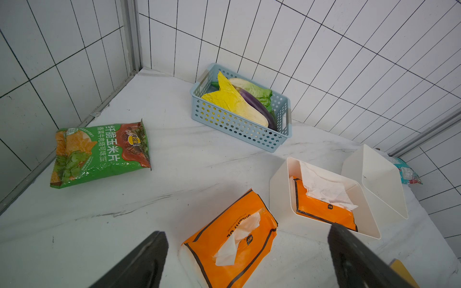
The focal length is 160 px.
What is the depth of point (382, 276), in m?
0.06
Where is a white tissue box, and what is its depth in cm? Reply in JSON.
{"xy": [296, 224], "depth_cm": 32.2}
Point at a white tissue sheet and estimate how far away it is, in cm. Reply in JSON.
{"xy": [329, 191], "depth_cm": 36.6}
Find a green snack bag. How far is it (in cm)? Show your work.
Pixel: (98, 152)
Endpoints: (94, 126), (100, 178)
Size in the image = sqrt((100 - 94)^2 + (178 - 126)^2) = 52 px
Real size: about 10.0 cm
Depth = focal length * real size / size in the image = 160 * 10.0 / 52 = 30.8 cm
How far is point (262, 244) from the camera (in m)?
0.27
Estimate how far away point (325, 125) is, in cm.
70.7
